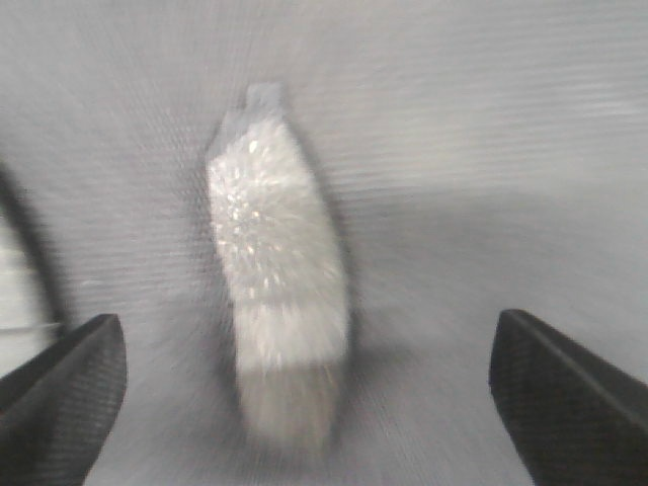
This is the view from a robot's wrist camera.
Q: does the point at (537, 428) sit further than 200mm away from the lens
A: No.
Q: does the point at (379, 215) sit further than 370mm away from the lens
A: No.
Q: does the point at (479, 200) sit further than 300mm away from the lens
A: No.
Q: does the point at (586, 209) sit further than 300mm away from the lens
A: No.
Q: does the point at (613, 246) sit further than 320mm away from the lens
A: No.
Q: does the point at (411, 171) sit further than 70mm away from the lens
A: Yes.
